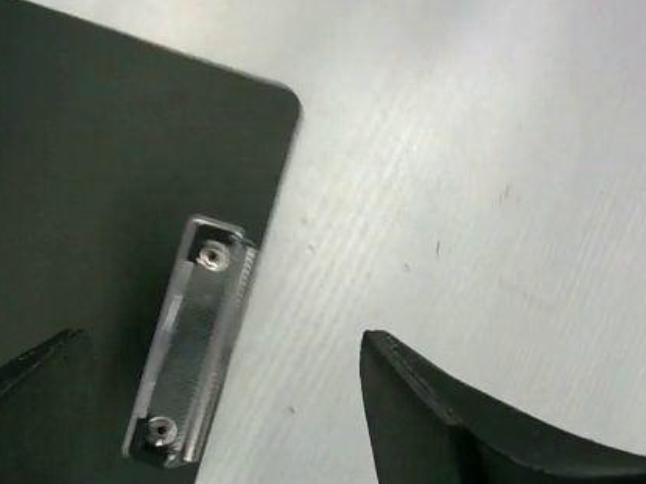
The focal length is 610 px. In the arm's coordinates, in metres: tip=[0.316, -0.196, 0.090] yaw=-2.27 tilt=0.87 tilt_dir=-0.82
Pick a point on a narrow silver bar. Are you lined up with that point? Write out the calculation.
Narrow silver bar: pixel (196, 335)
Where the gripper would land, going straight down: (199, 312)
Error right in the picture ≈ -0.001 m
Error up in the picture ≈ -0.009 m
Picture right, in the arm's axes = (cos(yaw), sin(yaw)) = (cos(-2.27), sin(-2.27)) = (-0.644, -0.765)
Picture up, in the arm's axes = (-sin(yaw), cos(yaw)) = (0.765, -0.644)
Move = error right × picture right + error up × picture up = -0.001 × (-0.644, -0.765) + (-0.009) × (0.765, -0.644) = (-0.006, 0.007) m
Target = tip + move = (0.316, -0.196) + (-0.006, 0.007) = (0.310, -0.189) m
Length of the move = √((-0.006)² + 0.007²) = 0.009 m
Lined up (within 0.02 m)? 0.009 < 0.02, so yes
